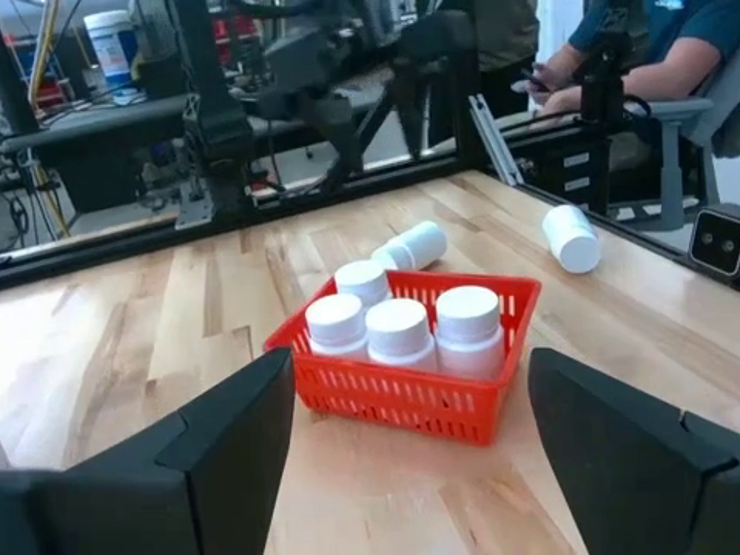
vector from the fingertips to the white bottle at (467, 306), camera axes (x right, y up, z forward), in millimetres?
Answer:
(46, 6, 173)
